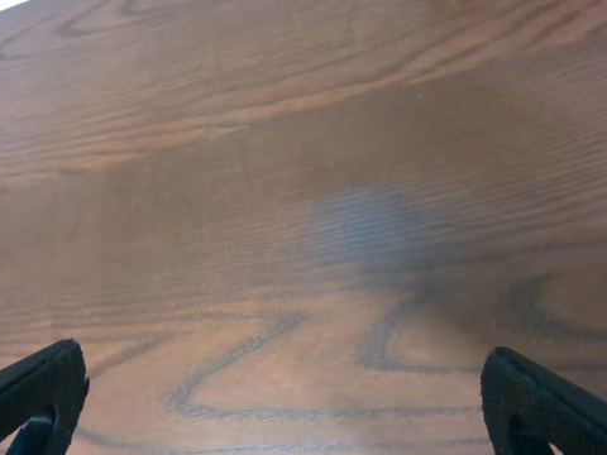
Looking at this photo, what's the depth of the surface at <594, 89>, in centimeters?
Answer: 31.6
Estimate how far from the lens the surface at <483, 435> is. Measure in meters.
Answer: 0.240
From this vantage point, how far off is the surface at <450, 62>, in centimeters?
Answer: 35.5
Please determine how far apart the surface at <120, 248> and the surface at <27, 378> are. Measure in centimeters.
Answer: 29.8
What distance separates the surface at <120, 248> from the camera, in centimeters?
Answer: 35.0
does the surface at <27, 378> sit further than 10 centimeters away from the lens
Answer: No.
